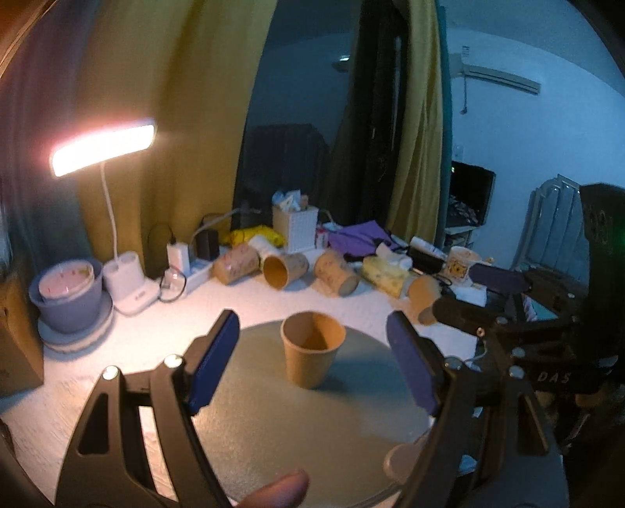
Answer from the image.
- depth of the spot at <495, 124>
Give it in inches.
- ~55.8 inches.
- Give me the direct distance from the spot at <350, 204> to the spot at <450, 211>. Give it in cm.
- ~84.1 centimeters.
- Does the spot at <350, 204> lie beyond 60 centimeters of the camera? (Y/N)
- Y.
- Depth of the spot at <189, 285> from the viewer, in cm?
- ~43.2 centimeters.
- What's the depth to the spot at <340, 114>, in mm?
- ~1088 millimeters.
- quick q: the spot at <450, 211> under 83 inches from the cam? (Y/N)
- Y.
